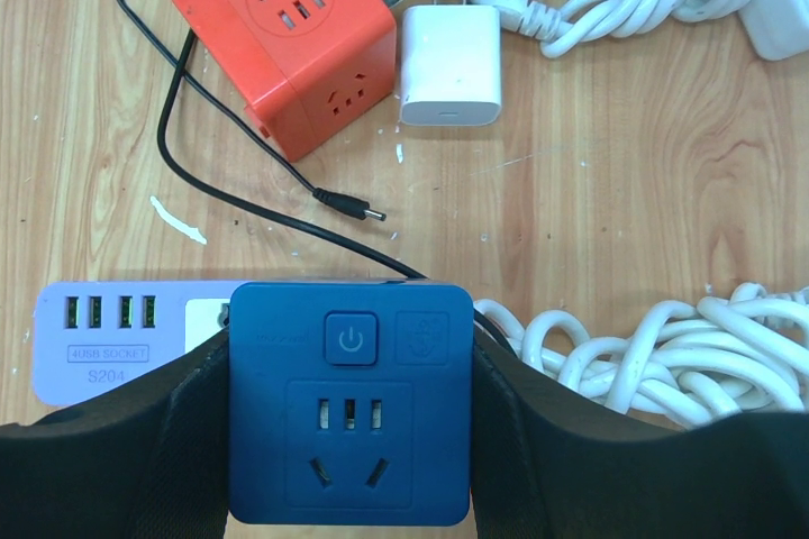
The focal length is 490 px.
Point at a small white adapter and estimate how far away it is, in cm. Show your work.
Location: (450, 33)
Endpoints: (401, 65), (500, 65)
Apparent size = 500 - 401 = 99 px
Physical size: about 4.0 cm
Distance from the camera = focal length * physical size / apparent size = 490 * 4.0 / 99 = 19.8 cm
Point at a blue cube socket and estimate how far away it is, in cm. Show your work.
Location: (350, 350)
Endpoints: (231, 401), (470, 403)
Apparent size = sqrt((470 - 231)^2 + (403 - 401)^2) = 239 px
Physical size: about 5.8 cm
Distance from the camera = focal length * physical size / apparent size = 490 * 5.8 / 239 = 11.9 cm
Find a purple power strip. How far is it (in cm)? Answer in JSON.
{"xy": [115, 326], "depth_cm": 18.8}
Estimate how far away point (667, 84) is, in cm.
22.0
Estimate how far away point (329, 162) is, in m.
0.222
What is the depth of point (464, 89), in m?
0.195
